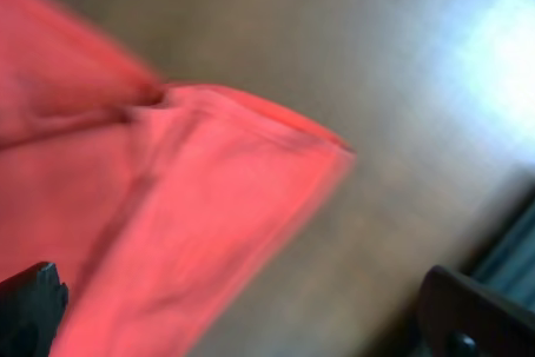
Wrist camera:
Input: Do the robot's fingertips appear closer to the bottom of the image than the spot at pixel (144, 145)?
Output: Yes.
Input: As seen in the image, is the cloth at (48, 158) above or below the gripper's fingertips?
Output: The cloth at (48, 158) appears above the gripper's fingertips in the image.
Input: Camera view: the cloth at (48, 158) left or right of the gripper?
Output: That's left.
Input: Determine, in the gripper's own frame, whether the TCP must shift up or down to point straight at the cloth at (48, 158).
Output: The gripper should go down.
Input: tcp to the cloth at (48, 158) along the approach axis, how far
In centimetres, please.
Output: 17.0 centimetres from the fingertips.
